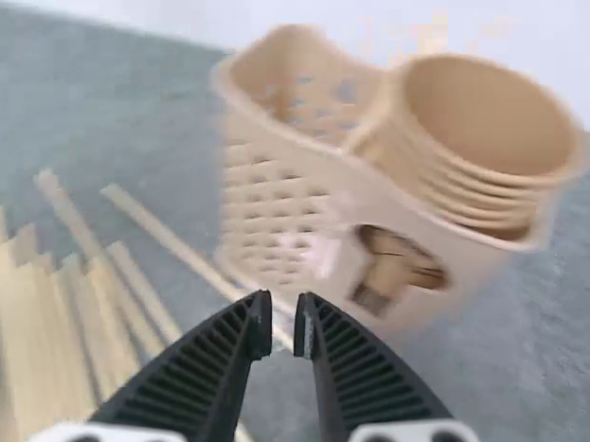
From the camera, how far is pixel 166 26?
458 mm

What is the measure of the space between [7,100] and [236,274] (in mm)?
257

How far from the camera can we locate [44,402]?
0.777ft

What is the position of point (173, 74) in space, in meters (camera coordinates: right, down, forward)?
(-0.116, -0.140, 0.411)

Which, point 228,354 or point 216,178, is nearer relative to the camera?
point 228,354

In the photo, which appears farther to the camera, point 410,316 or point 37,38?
point 37,38

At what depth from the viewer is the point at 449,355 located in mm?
292

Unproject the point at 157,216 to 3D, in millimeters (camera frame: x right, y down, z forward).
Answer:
(-102, -4, 319)

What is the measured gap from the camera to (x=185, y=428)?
79 millimetres

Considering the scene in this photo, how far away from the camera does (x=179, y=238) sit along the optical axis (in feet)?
1.019

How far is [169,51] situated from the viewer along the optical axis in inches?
16.86

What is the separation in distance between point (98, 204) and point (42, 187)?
0.150 feet

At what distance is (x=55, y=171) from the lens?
33.1cm

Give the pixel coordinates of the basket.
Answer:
[296,174]

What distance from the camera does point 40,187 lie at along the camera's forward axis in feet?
1.055

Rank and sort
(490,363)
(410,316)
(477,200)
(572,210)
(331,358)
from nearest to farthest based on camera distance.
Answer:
(331,358), (477,200), (410,316), (490,363), (572,210)

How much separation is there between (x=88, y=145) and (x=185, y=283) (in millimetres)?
150

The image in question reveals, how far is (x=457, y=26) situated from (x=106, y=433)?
0.454 metres
